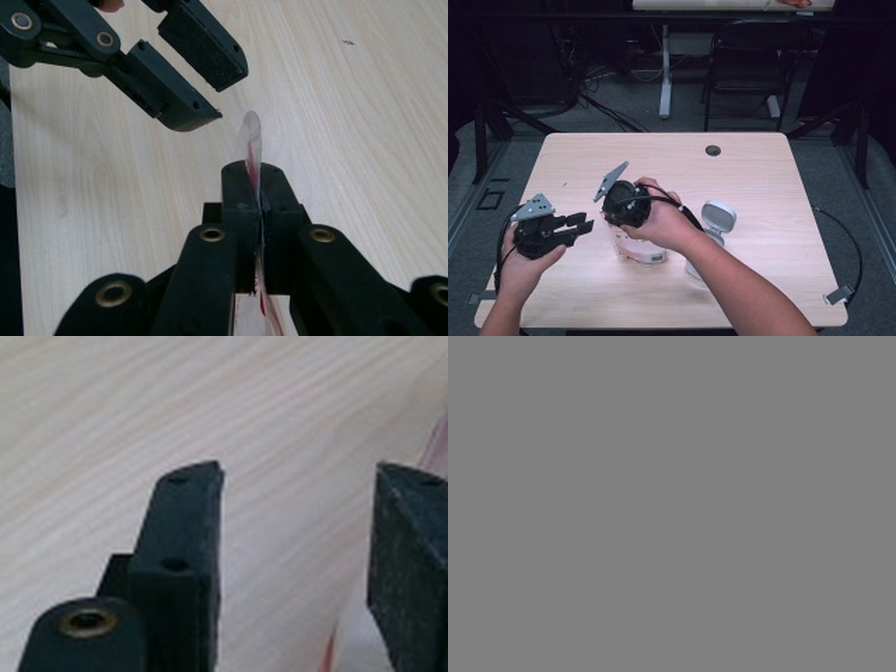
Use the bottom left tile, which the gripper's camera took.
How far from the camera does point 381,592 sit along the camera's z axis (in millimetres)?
114

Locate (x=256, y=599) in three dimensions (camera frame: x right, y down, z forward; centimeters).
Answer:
(1.4, 4.1, 28.8)

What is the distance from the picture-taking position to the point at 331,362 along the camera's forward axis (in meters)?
0.395

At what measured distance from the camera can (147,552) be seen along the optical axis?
0.282 ft

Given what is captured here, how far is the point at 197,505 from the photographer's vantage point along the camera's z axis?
0.325 ft

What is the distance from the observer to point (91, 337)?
38.8 centimetres

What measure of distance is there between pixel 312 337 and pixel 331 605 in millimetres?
187

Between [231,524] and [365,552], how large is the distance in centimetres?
6.3

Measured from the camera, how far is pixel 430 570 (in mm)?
84

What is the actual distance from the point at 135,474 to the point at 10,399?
0.081 meters

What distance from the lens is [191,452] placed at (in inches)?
13.31

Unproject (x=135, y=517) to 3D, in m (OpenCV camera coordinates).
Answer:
(-0.040, 0.007, 0.309)

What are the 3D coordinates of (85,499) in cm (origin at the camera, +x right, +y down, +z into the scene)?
(-6.3, -0.2, 31.4)

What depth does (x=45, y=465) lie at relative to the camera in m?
0.324

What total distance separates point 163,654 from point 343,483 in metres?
0.261

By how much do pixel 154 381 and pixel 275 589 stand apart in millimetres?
142

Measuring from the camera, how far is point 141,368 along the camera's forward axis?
1.231ft

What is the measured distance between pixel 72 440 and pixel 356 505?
0.466 feet
